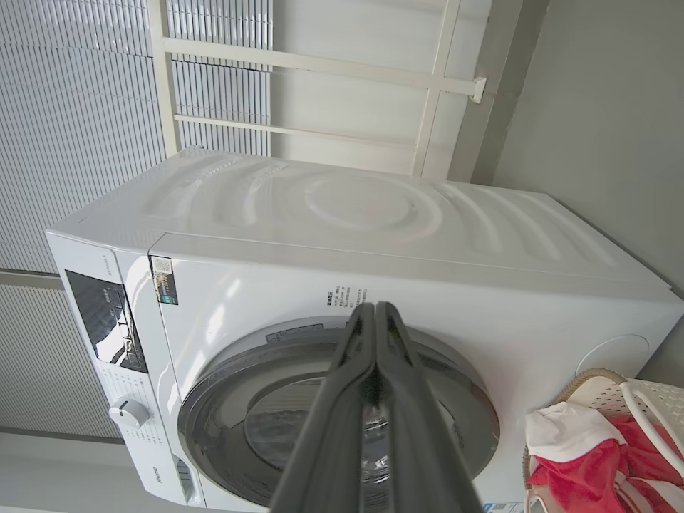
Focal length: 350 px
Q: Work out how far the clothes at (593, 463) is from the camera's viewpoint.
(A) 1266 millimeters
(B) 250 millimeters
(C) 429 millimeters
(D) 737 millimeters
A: (C)
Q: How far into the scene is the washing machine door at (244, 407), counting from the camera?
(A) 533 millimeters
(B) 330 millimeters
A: (A)
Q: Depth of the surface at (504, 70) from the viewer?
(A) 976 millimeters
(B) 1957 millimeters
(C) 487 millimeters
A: (A)
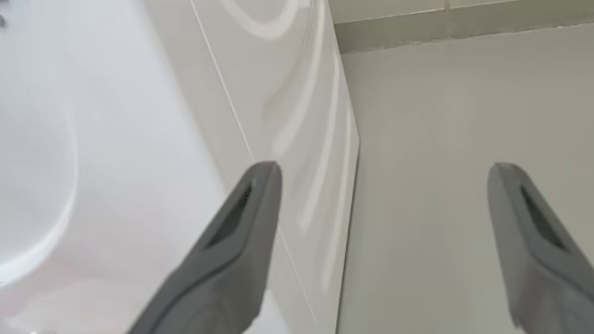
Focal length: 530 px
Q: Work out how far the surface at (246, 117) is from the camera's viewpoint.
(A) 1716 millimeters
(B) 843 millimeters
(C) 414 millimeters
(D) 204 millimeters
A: (C)
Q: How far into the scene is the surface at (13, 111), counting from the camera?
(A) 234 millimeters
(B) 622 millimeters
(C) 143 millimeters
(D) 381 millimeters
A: (D)
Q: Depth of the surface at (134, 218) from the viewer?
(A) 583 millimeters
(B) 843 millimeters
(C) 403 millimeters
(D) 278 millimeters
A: (C)
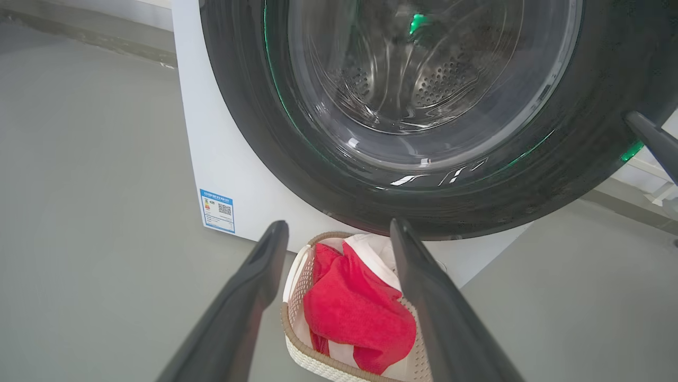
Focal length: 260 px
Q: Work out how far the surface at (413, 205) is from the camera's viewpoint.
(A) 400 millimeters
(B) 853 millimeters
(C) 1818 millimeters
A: (A)
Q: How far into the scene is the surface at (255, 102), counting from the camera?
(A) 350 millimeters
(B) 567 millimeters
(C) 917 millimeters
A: (A)
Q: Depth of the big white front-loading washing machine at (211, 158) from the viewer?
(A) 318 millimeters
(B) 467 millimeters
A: (B)
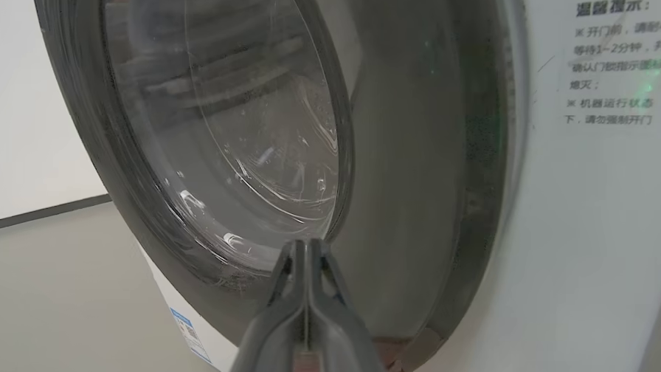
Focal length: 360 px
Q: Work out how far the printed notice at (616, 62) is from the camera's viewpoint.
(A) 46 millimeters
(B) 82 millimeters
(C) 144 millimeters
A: (C)
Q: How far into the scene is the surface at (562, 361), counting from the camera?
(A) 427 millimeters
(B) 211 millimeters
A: (B)
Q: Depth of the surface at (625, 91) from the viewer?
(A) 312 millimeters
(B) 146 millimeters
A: (B)
